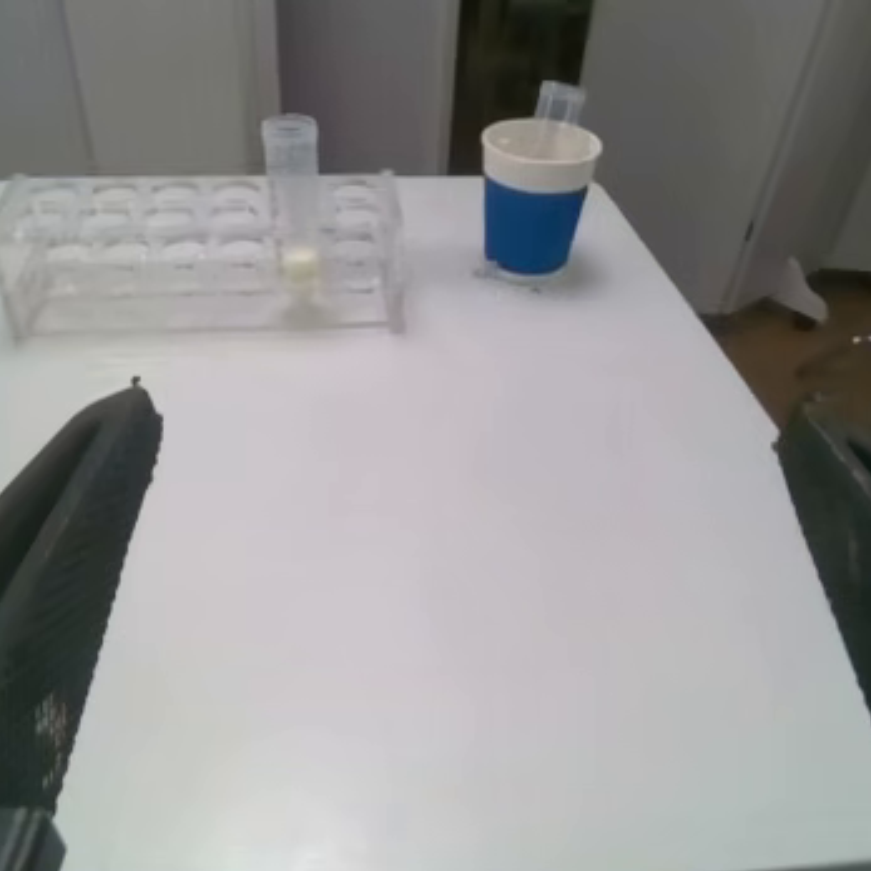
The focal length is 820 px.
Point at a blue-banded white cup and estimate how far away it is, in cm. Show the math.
Pixel: (543, 151)
Edge pixels: (542, 121), (542, 274)
Size in the image = 274 − 121 = 153 px
True size ≈ 10.1 cm
Distance = focal length × true size / size in the image = 820 × 10.1 / 153 = 54.1 cm
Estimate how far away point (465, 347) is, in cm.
50.0
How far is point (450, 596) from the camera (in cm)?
35.6
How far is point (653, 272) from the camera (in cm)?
57.9
